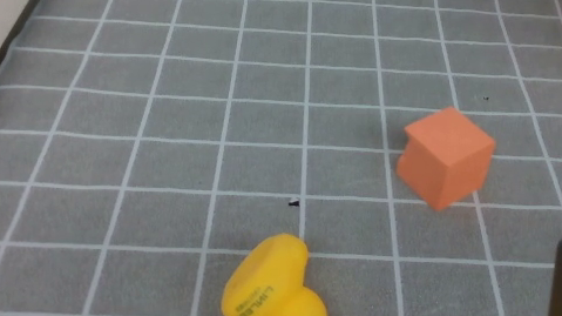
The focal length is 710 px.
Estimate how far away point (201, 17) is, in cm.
52.6
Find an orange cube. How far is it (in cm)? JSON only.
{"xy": [445, 158], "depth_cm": 37.6}
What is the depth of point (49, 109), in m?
0.437
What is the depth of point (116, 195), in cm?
38.8
